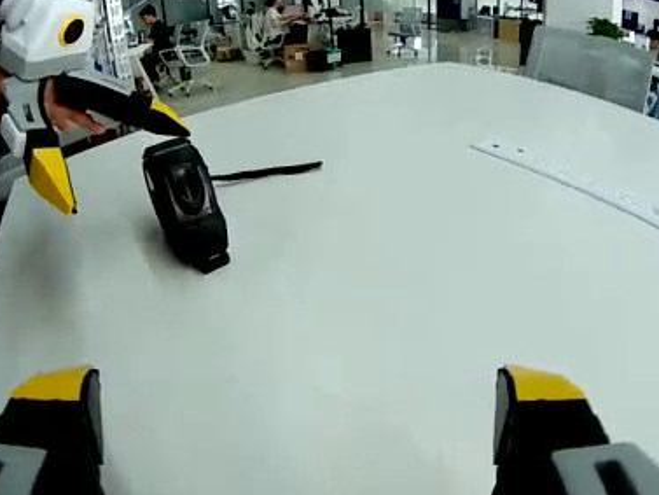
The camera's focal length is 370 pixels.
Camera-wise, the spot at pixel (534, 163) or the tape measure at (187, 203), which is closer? The tape measure at (187, 203) is closest.
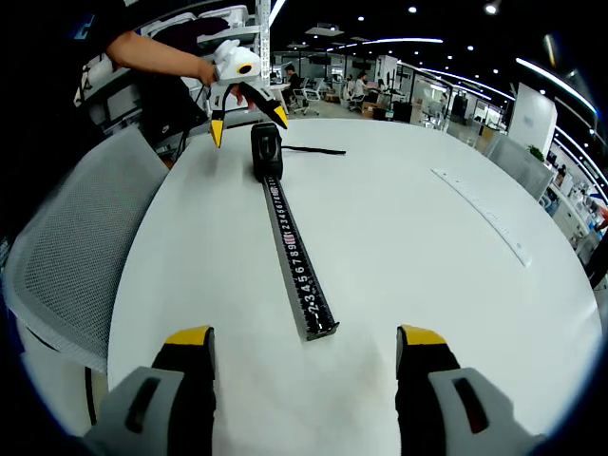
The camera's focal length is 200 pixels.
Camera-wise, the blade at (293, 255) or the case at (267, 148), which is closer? The blade is closest.
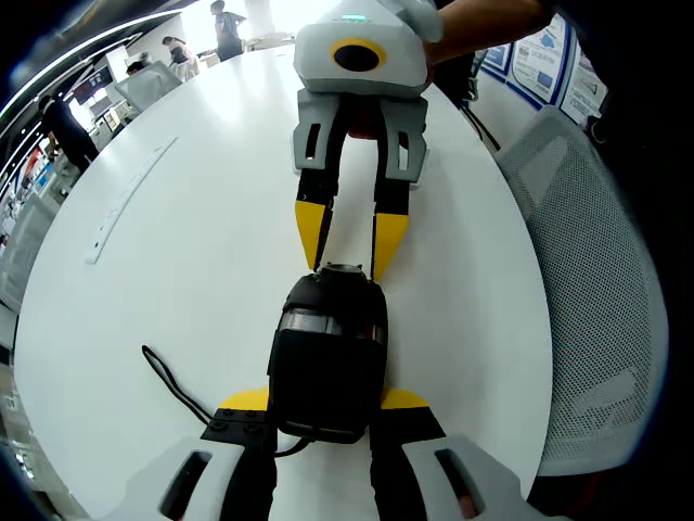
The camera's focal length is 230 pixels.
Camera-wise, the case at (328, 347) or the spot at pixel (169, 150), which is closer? The case at (328, 347) is closest.
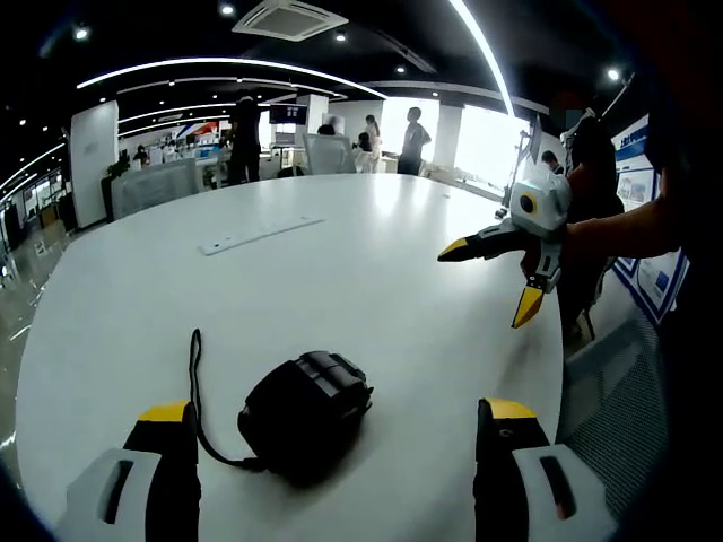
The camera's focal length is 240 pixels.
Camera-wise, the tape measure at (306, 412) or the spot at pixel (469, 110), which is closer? The tape measure at (306, 412) is closest.
